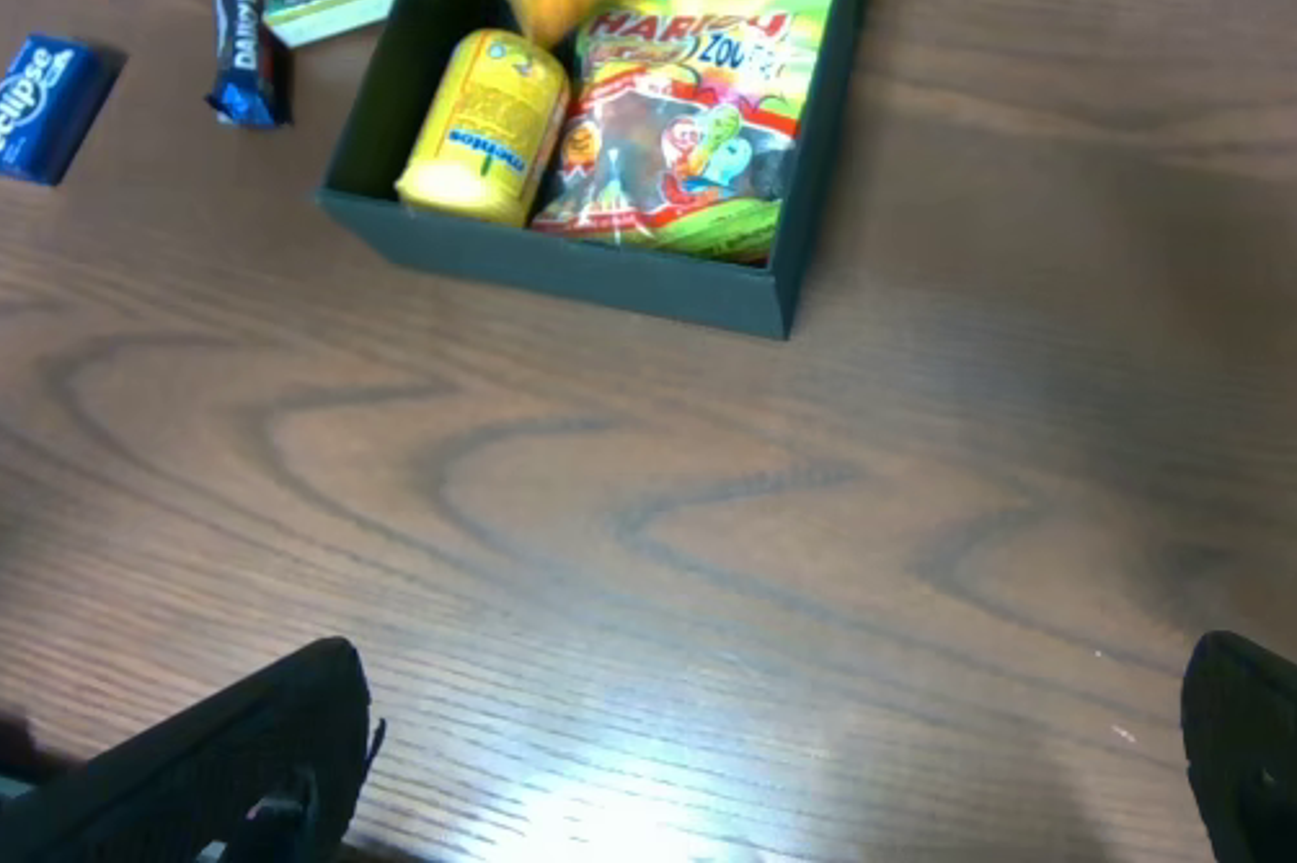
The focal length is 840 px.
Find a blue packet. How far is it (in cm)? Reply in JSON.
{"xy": [42, 104], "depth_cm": 43.4}
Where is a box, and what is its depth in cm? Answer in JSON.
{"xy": [727, 295], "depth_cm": 35.1}
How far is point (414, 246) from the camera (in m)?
0.380
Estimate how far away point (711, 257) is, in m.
0.377
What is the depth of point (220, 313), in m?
0.420
